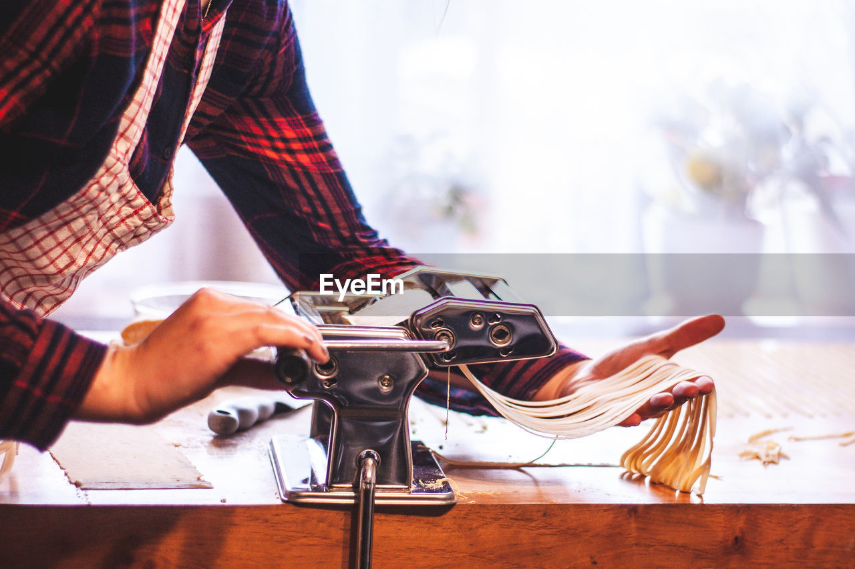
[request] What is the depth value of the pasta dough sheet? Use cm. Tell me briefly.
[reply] 85.4 cm.
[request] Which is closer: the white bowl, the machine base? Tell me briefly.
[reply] Pretty sure it's the machine base.
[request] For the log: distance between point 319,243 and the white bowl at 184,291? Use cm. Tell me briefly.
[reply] Approximately 32.5 cm.
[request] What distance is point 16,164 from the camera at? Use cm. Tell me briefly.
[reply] 71.0 cm from the camera.
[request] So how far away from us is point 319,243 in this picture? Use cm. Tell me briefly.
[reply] About 98.5 cm.
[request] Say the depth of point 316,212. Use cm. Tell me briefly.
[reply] It's about 97.7 cm away.
